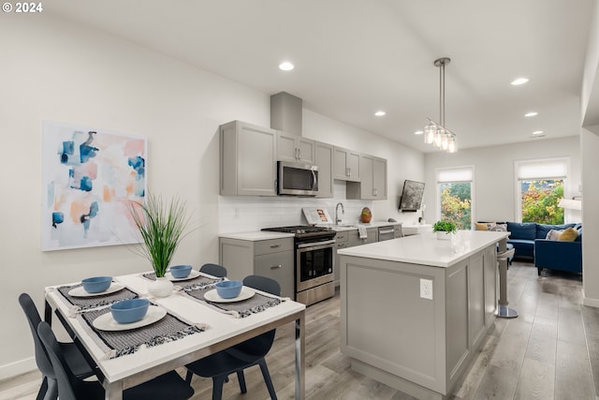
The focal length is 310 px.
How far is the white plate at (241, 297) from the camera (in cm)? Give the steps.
Opposite edges: (203, 297), (255, 293)
Actual size ~ 27.4 cm
Size in pixels = sqrt((255 - 203)**2 + (297 - 293)**2) = 52 px
Depth = focal length * actual size / size in pixels = 310 * 27.4 / 52 = 163.3 cm
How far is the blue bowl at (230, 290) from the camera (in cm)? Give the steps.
Opposite edges: (215, 288), (242, 288)
Actual size ~ 13.5 cm
Size in pixels = 242 - 215 = 27 px
Depth = focal length * actual size / size in pixels = 310 * 13.5 / 27 = 155.0 cm
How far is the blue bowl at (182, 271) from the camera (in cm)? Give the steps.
Opposite edges: (169, 270), (191, 270)
Actual size ~ 14.6 cm
Size in pixels = 191 - 169 = 22 px
Depth = focal length * actual size / size in pixels = 310 * 14.6 / 22 = 205.7 cm
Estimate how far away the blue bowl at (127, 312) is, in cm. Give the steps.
Opposite edges: (110, 309), (150, 304)
Actual size ~ 16.9 cm
Size in pixels = sqrt((150 - 110)**2 + (309 - 304)**2) = 40 px
Depth = focal length * actual size / size in pixels = 310 * 16.9 / 40 = 131.0 cm
